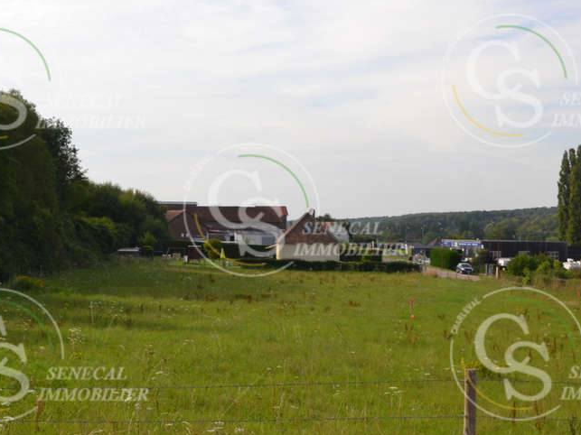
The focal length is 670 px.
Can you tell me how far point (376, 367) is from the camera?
1326 cm

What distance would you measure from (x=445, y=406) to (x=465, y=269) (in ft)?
181

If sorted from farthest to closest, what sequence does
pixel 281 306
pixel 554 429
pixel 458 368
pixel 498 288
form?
1. pixel 498 288
2. pixel 281 306
3. pixel 458 368
4. pixel 554 429

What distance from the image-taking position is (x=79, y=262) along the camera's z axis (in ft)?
162

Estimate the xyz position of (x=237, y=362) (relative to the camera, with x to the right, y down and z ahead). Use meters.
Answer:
(-1.05, 2.84, 13.13)

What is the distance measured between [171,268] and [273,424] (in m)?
43.0

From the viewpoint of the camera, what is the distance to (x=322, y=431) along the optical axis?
24.4 ft

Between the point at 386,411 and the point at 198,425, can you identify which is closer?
the point at 198,425

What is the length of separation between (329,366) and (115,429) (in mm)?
5921

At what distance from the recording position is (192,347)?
1459 centimetres

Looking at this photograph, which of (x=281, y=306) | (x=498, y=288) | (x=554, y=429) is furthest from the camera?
(x=498, y=288)

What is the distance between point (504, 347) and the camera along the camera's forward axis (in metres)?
16.5

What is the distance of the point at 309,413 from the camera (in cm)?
864

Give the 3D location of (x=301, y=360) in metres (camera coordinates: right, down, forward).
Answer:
(0.22, 2.88, 13.49)

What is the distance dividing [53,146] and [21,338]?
4478 cm

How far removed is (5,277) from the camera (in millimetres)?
32041

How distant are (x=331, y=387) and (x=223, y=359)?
2863 mm

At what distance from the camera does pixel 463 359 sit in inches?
569

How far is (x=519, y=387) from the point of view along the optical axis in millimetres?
12197

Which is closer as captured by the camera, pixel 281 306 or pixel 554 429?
pixel 554 429

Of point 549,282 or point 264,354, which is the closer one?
point 264,354

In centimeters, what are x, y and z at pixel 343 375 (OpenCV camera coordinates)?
(98, 292, 1238)

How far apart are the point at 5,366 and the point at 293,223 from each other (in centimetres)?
5521
